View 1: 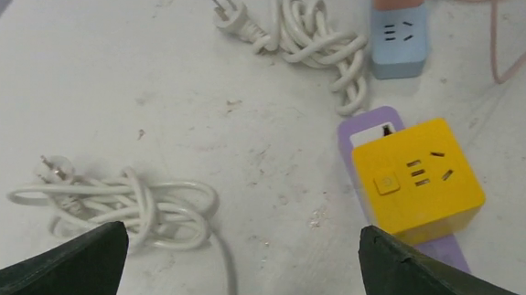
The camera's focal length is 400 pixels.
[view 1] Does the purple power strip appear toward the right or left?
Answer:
Right
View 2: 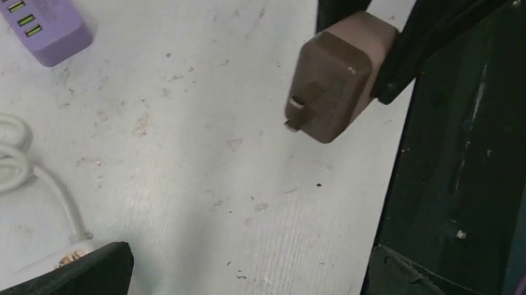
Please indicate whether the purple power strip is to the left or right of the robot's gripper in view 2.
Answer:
Left
